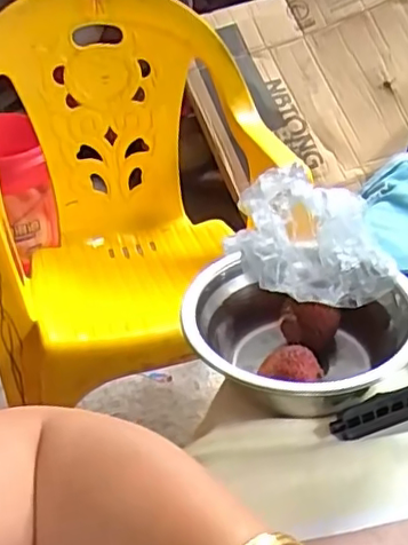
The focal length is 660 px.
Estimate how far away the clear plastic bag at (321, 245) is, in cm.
40.2
